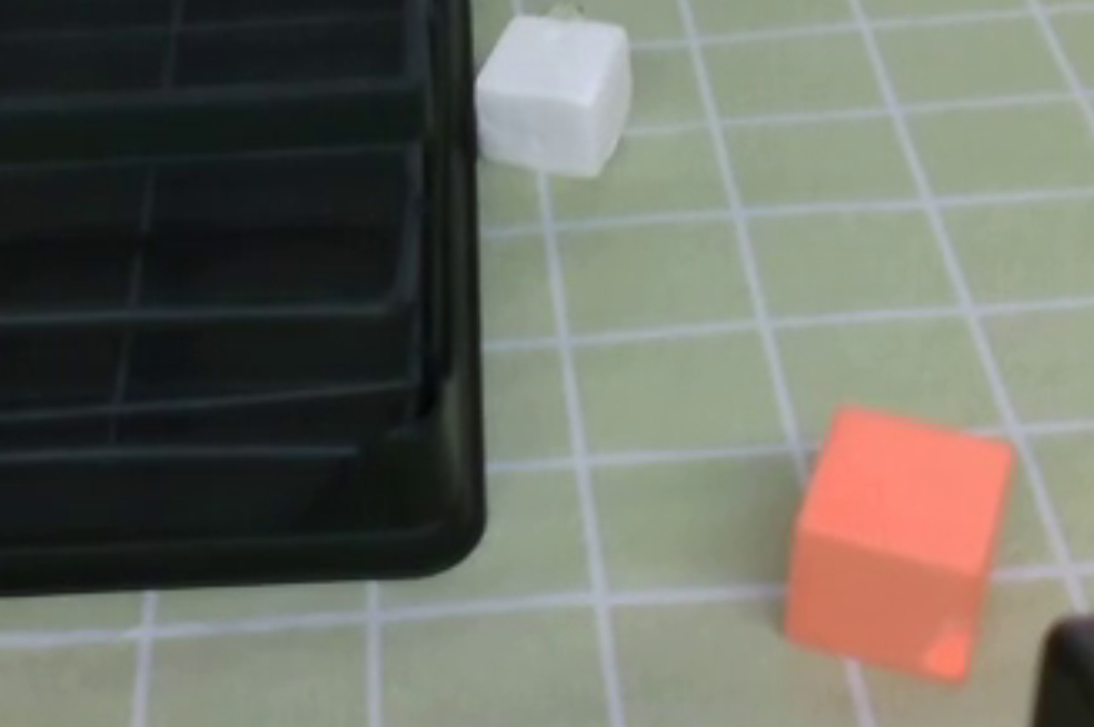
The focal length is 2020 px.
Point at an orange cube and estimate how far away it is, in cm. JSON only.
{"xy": [898, 535], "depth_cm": 41.1}
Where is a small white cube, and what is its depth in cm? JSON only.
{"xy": [555, 91], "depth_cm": 56.4}
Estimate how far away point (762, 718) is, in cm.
43.0
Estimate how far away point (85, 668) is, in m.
0.454
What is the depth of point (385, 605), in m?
0.461
